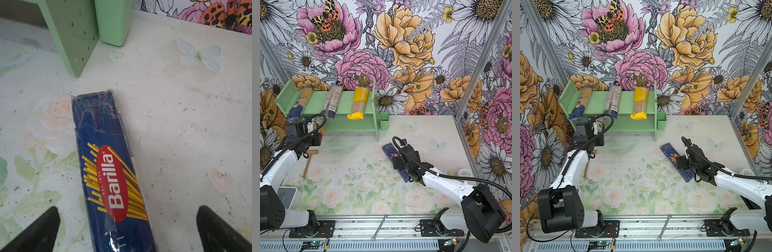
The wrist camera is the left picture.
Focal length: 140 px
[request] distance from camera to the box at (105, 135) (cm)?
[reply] 19.0
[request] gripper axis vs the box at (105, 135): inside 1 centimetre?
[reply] Nope
